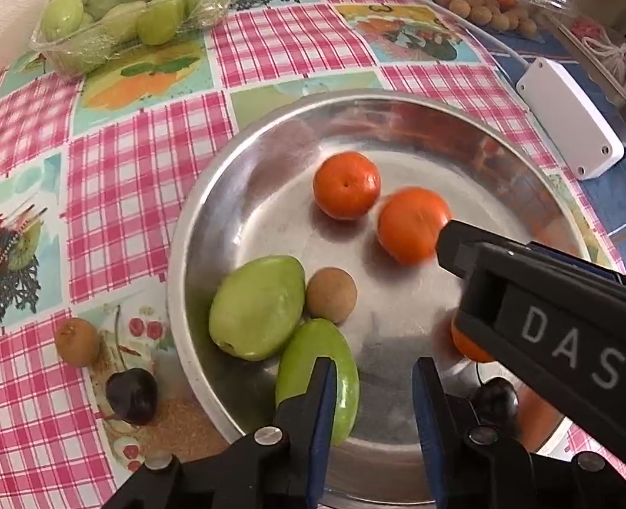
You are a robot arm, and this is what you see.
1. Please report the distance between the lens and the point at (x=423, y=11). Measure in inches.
Around 12.9 inches.
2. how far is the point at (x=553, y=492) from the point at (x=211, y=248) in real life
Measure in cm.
It comes to 16.9 centimeters.
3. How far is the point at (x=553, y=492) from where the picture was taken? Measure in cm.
5.2 centimeters from the camera.
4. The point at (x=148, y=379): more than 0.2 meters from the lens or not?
no
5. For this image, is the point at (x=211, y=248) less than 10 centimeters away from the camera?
no
